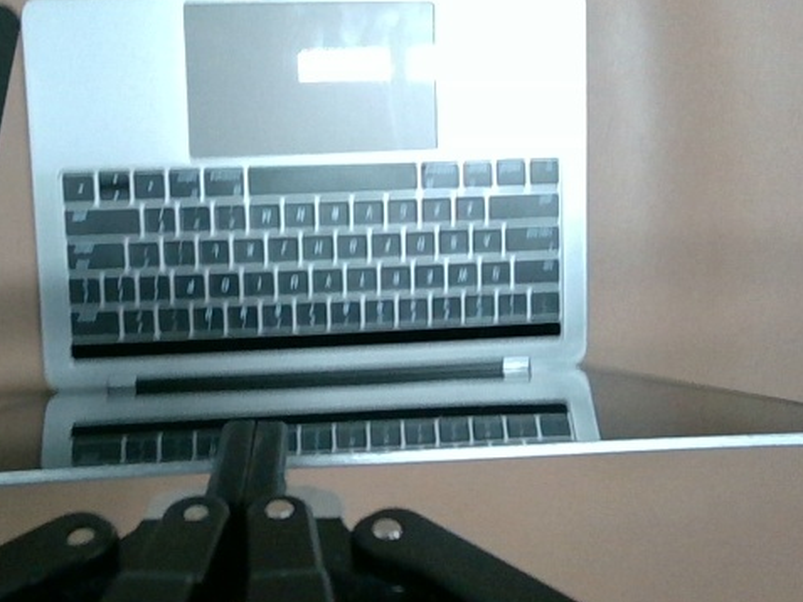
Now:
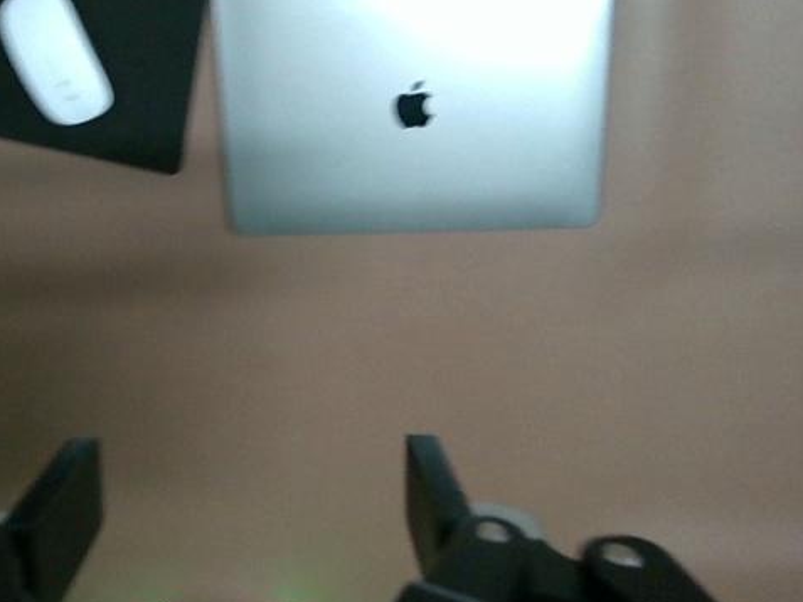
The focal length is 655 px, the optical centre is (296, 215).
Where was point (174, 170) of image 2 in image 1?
out of view
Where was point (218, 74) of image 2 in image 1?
[28, 143]
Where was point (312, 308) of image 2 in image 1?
hidden
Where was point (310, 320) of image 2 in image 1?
hidden
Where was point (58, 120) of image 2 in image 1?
out of view
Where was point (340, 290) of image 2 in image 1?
hidden
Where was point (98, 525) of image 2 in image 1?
on the gripper
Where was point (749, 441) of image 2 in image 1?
out of view
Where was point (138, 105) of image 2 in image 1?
out of view
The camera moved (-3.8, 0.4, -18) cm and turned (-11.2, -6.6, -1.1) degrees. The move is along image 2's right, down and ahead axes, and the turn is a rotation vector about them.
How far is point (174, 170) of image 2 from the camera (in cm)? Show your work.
Same point in image 1: out of view, so can't triangulate
Estimated depth ≈ 55.3 cm
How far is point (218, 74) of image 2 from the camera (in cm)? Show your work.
Same point in image 1: (28, 143)
Lens distortion: small
Without the rotation = (28, 143) rotated by (11.2, 6.6, 1.1) degrees = (106, 10)
Parallax in x = 106 − 218 = -112 px
Pixels from centre = 106 − 296 = -190 px
Depth = (focal length × move right − pixels from centre × move ahead) ÷ parallax = (655 × (-3.8) − (-190) × (-18)) ÷ (-112) = (-2489 − 3420) ÷ (-112) = -5909 ÷ (-112) = 52.8 cm
